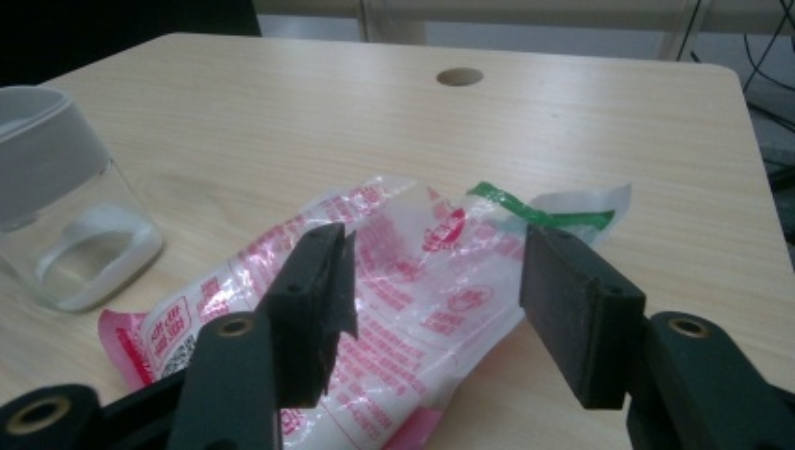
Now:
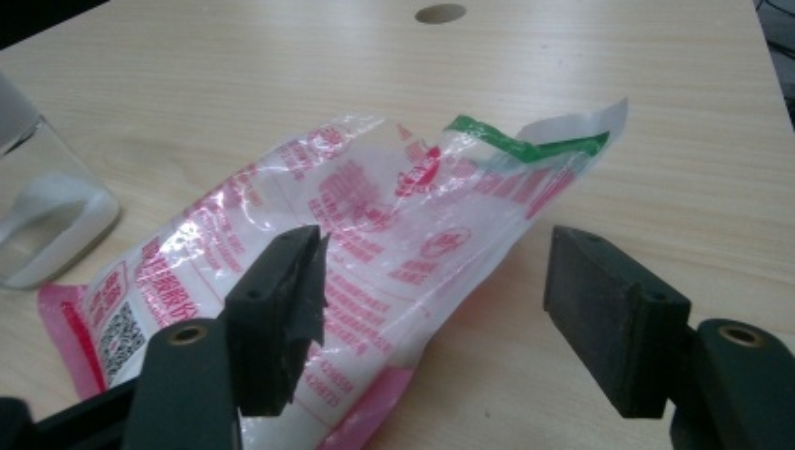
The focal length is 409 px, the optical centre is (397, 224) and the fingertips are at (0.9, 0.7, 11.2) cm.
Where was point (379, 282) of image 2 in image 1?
[412, 330]
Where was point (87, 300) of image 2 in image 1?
[147, 329]
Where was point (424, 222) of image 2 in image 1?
[450, 277]
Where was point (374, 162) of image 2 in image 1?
[403, 217]
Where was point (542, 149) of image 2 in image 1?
[555, 218]
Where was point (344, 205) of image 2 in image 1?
[376, 255]
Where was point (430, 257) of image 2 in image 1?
[457, 311]
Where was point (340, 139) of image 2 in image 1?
[377, 198]
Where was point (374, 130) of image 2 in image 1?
[407, 191]
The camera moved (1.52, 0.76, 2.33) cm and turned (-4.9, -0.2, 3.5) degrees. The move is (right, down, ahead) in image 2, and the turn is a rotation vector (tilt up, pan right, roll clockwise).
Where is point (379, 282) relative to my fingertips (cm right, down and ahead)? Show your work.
In image 1: (412, 330)
Lens distortion: small
Without the rotation = (412, 330) rotated by (4.9, 0.2, -3.5) degrees = (418, 292)
Shift in x = 418 - 379 = 39 px
Pixels from centre = 418 - 397 = 21 px
Depth = (focal length * move right - pixels from centre * move ahead) / shift = (409 * 1.52 - 21 * 2.33) / 39 = (621.68 - 48.93) / 39 = 572.75 / 39 = 14.7 cm
Right of the camera = (x - centre x) * depth / focal length = (379 - 397) * 14.7 / 409 = -0.6 cm
Down from the camera = (y - centre y) * depth / focal length = (282 - 224) * 14.7 / 409 = 2.1 cm
Offset = (right, down, depth) - fingertips = (-0.6, 2.1, 14.7) - (0.9, 0.7, 11.2) = (-1.5, 1.4, 3.5) cm
Between the fingers? no
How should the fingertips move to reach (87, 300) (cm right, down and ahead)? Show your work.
In image 1: (147, 329)
Lens distortion: small
Without the rotation = (147, 329) rotated by (4.9, 0.2, -3.5) degrees = (159, 307)
Shift in x = 159 - 87 = 72 px
Pixels from centre = 159 - 397 = -238 px
Depth = (focal length * move right - pixels from centre * move ahead) / shift = (409 * 1.52 - (-238) * 2.33) / 72 = (621.68 - (-554.54)) / 72 = 1176.22 / 72 = 16.3 cm
Right of the camera ≈ -12.5 cm
Down from the camera ≈ 3.1 cm
Offset = (right, down, depth) - fingertips = (-12.5, 3.1, 16.3) - (0.9, 0.7, 11.2) = (-13.4, 2.4, 5.1) cm
Between the fingers? no
